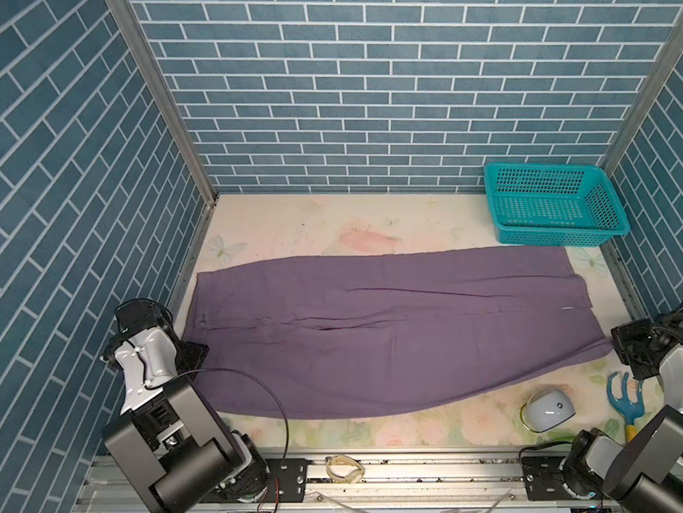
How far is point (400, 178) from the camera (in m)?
1.232
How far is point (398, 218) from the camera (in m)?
1.178
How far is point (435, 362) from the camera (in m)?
0.910
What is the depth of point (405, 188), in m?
1.261
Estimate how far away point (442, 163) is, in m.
1.184
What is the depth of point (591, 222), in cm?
115.8
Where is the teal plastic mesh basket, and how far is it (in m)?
(527, 204), 1.217 m
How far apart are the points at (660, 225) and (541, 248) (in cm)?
27.9
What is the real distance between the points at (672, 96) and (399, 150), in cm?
67.0
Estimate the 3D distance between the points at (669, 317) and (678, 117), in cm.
51.5
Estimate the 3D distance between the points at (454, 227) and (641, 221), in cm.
48.5
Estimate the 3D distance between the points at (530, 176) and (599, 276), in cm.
34.1
